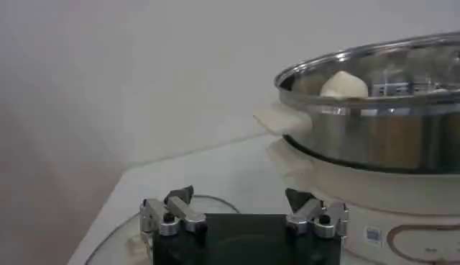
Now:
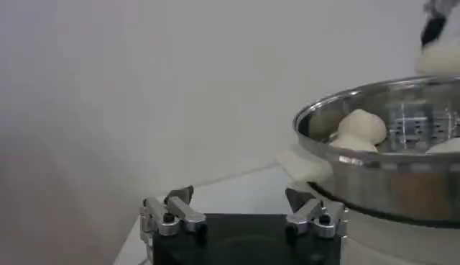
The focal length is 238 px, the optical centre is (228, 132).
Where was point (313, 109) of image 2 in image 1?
[296, 70]
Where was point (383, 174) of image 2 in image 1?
[363, 122]
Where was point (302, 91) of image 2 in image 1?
[286, 59]
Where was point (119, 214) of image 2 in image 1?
[96, 184]
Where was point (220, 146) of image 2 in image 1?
[201, 115]
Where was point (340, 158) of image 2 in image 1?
[322, 109]
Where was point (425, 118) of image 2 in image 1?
[406, 83]
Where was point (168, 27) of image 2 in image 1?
out of view
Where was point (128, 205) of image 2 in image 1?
[105, 175]
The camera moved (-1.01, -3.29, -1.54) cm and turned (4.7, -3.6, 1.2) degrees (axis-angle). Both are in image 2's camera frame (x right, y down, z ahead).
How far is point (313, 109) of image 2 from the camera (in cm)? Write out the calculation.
In image 1: (296, 70)
Lens distortion: small
With the camera's turn undone = (296, 70) rotated by (-4.7, 3.6, -1.2) degrees = (310, 88)
Disparity in y = 88 - 109 = -21 px
Pixels from centre = 88 - 132 = -44 px
Depth = (focal length * move down - pixels from centre * move ahead) / disparity = (238 * (-3.29) - (-44) * (-1.54)) / (-21) = (-783.02 - 67.76) / (-21) = -850.78 / (-21) = 40.5 cm
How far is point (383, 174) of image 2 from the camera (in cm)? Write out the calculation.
In image 1: (363, 122)
Lens distortion: small
With the camera's turn undone = (363, 122) rotated by (-4.7, 3.6, -1.2) degrees = (383, 138)
Disparity in y = 138 - 174 = -36 px
Pixels from centre = 138 - 132 = 6 px
Depth = (focal length * move down - pixels from centre * move ahead) / disparity = (238 * (-3.29) - 6 * (-1.54)) / (-36) = (-783.02 - (-9.24)) / (-36) = -773.78 / (-36) = 21.5 cm
